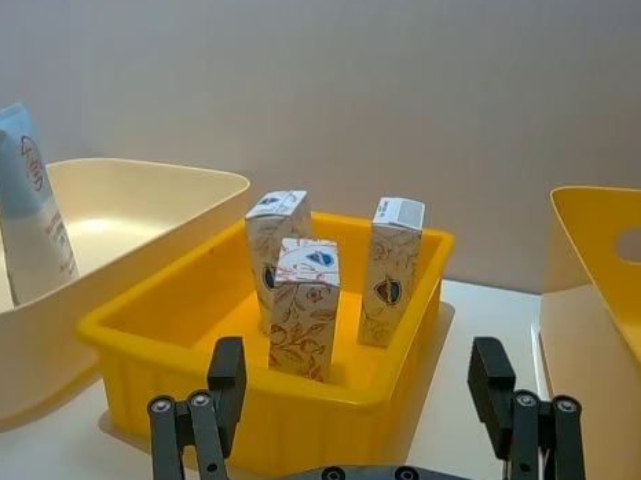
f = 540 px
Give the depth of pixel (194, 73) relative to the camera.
55.7 cm
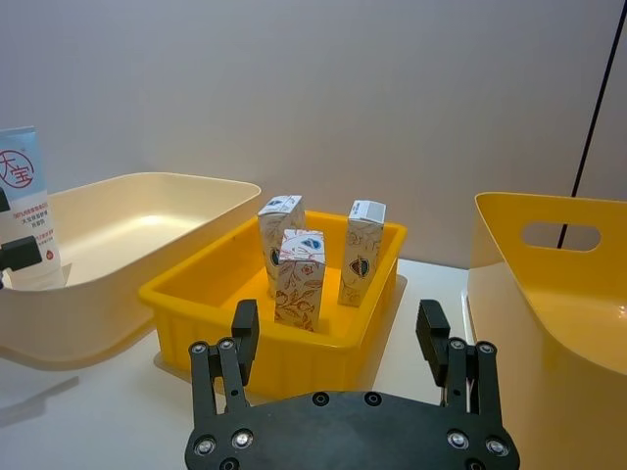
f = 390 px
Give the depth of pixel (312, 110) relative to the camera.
50.4 cm
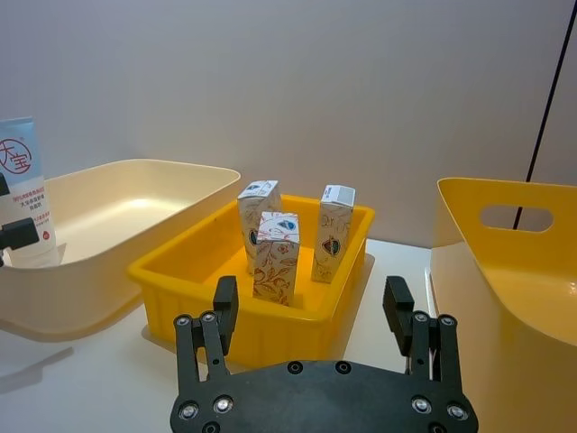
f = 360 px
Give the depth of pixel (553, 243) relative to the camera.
41.1 cm
